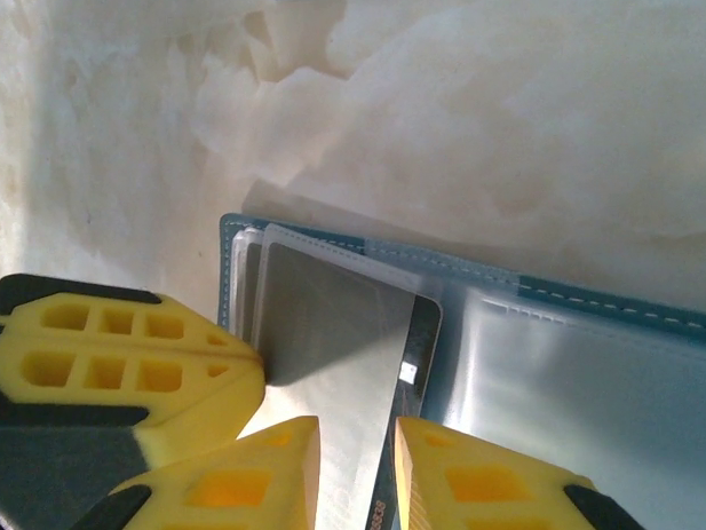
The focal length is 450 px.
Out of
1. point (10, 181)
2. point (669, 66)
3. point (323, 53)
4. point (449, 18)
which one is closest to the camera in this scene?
point (669, 66)

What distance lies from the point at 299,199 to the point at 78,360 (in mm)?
70

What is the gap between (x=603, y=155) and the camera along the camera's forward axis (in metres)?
0.08

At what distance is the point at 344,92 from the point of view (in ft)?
0.39

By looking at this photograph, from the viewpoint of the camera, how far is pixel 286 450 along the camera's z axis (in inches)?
2.94

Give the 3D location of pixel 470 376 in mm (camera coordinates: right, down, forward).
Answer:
(28, 26, 105)

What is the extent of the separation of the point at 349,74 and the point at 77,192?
0.18 meters

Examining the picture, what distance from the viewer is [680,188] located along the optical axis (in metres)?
0.08

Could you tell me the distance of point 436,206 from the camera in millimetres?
107

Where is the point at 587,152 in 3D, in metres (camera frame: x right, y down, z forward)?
(0.045, -0.022, 0.086)

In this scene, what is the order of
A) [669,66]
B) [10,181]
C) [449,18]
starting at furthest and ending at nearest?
[10,181]
[449,18]
[669,66]

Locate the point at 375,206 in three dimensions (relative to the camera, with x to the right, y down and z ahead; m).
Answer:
(0.006, -0.015, 0.117)

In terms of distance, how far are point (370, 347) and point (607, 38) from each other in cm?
8.4

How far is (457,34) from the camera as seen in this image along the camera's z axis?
0.322 ft

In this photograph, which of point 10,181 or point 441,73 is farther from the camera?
point 10,181

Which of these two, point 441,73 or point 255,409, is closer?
point 441,73

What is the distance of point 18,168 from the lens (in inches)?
10.76

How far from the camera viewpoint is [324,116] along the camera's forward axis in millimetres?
124

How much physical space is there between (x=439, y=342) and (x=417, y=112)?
0.180ft

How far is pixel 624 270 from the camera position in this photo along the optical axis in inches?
3.33

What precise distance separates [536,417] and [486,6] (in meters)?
0.09

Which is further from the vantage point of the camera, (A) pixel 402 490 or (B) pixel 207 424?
(B) pixel 207 424

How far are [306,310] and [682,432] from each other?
3.58 inches
